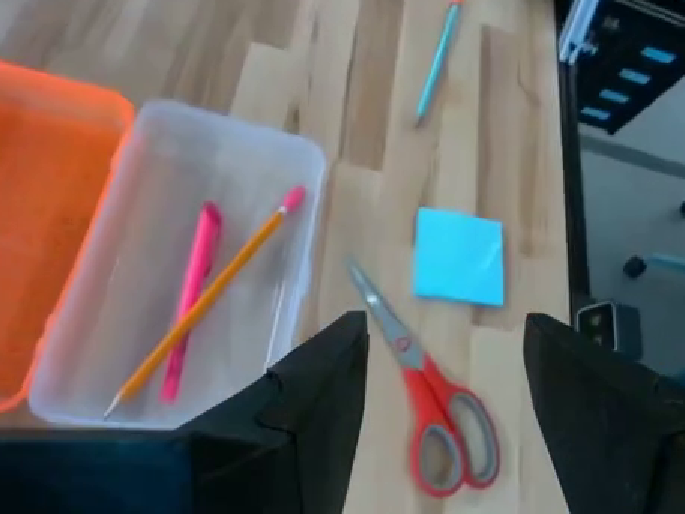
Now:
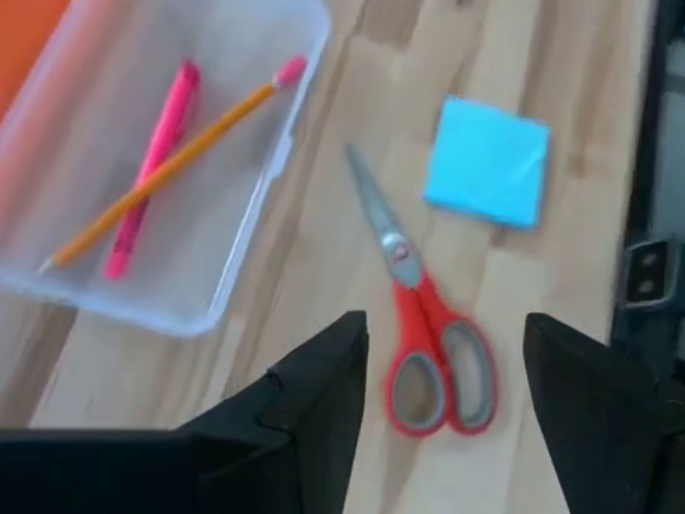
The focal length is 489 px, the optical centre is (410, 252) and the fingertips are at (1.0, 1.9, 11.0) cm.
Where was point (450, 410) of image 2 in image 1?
[465, 471]
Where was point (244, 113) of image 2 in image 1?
[261, 241]
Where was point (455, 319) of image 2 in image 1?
[457, 391]
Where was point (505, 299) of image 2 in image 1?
[491, 369]
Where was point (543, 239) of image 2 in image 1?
[510, 312]
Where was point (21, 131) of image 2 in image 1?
[82, 287]
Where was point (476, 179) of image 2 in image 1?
[454, 273]
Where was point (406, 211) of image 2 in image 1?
[401, 306]
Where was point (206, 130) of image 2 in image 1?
[233, 260]
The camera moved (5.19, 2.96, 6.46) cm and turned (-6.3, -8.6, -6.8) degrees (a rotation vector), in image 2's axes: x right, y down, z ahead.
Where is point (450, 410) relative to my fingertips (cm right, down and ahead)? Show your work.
Match in image 1: (465, 471)
Lens distortion: small
Without the rotation = (465, 471) rotated by (6.3, 8.6, 6.8) degrees = (514, 423)
Disparity in x = 514 - 450 = 64 px
Pixels from centre = 514 - 410 = 104 px
Depth = (focal length * move right - pixels from centre * move ahead) / disparity = (489 * 5.19 - 104 * 6.46) / 64 = (2537.91 - 671.84) / 64 = 1866.07 / 64 = 29.2 cm
Right of the camera = (x - centre x) * depth / focal length = (450 - 410) * 29.2 / 489 = 2.4 cm
Down from the camera = (y - centre y) * depth / focal length = (410 - 252) * 29.2 / 489 = 9.4 cm
Offset = (right, down, depth) - fingertips = (2.4, 9.4, 29.2) - (1.0, 1.9, 11.0) = (1.4, 7.5, 18.2) cm
Between the fingers? no
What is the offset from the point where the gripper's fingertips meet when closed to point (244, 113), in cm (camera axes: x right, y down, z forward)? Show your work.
Match in image 1: (261, 241)
Lens distortion: small
Without the rotation = (261, 241) rotated by (6.3, 8.6, 6.8) degrees = (342, 175)
Disparity in x = 342 - 244 = 98 px
Pixels from centre = 342 - 410 = -68 px
Depth = (focal length * move right - pixels from centre * move ahead) / disparity = (489 * 5.19 - (-68) * 6.46) / 98 = (2537.91 - (-439.28)) / 98 = 2977.19 / 98 = 30.4 cm
Right of the camera = (x - centre x) * depth / focal length = (244 - 410) * 30.4 / 489 = -10.3 cm
Down from the camera = (y - centre y) * depth / focal length = (113 - 252) * 30.4 / 489 = -8.6 cm
Offset = (right, down, depth) - fingertips = (-10.3, -8.6, 30.4) - (1.0, 1.9, 11.0) = (-11.3, -10.5, 19.4) cm
Between the fingers? no
